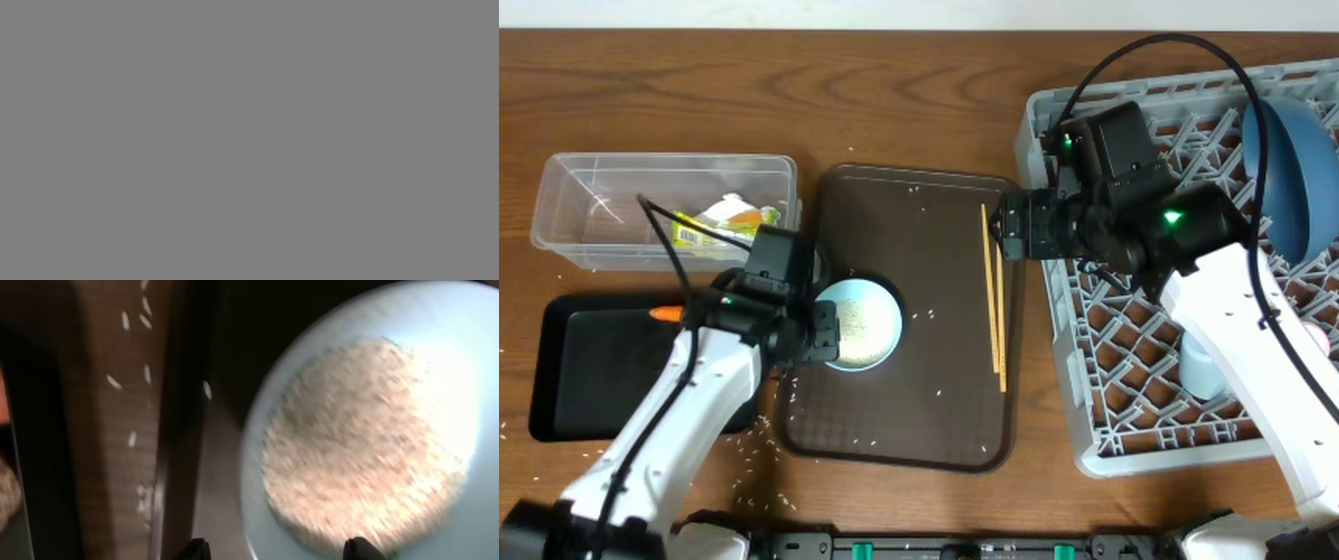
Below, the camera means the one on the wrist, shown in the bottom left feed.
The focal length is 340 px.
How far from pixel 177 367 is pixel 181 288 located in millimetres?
30

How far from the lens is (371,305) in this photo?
0.108 metres

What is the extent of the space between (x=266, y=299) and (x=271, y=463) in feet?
0.211

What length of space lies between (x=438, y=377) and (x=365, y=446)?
3.8 cm

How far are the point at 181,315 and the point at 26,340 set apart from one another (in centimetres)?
5.9

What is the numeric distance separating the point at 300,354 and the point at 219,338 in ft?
0.112

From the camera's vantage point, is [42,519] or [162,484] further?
[162,484]

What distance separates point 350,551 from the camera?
0.087m

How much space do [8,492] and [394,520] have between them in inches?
5.79

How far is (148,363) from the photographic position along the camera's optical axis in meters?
0.139

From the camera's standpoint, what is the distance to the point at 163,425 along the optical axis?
0.143 m

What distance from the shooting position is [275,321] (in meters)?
0.137

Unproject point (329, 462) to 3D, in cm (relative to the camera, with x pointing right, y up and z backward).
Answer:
(3.2, -1.7, -13.2)

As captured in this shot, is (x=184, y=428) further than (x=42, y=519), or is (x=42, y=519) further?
(x=184, y=428)

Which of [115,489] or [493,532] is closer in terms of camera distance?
[493,532]

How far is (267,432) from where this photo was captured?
128 mm

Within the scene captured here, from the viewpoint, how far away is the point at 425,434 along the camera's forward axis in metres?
0.133

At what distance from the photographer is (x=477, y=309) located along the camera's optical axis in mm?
99

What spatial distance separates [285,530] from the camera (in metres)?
0.133

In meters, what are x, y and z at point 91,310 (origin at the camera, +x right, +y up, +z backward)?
(-0.060, 0.041, -0.136)

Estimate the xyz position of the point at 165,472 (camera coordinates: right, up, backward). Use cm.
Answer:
(-3.5, -2.2, -14.6)
